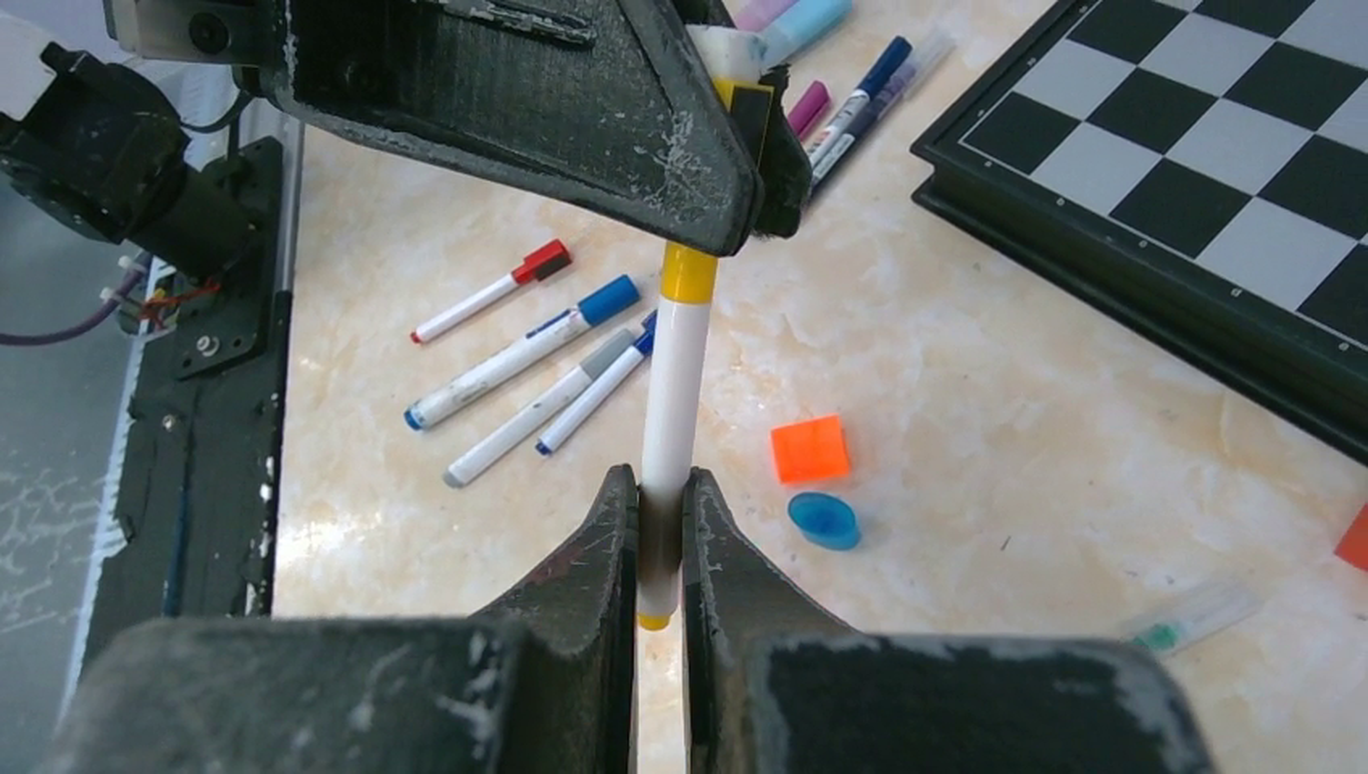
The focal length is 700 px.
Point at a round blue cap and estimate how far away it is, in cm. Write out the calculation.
Position in the image: (818, 511)
Opposite edges: (798, 493), (853, 548)
Apparent span = √((853 − 798)² + (548 − 493)²) = 78 px
Actual span ≈ 3.2 cm
Distance = focal length × actual span ÷ apparent span = 700 × 3.2 ÷ 78 = 28.7 cm
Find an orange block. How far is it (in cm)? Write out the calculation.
Position in the image: (810, 442)
Opposite edges: (775, 458), (845, 443)
Apparent span = √((845 − 775)² + (458 − 443)²) = 72 px
Actual span ≈ 3.0 cm
Distance = focal length × actual span ÷ apparent span = 700 × 3.0 ÷ 72 = 29.2 cm
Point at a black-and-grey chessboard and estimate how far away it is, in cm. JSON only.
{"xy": [1147, 153], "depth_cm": 28.3}
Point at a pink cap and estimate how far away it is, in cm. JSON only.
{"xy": [813, 104], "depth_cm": 38.2}
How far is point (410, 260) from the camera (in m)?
0.444
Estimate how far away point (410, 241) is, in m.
0.451
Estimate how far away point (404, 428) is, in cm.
39.2
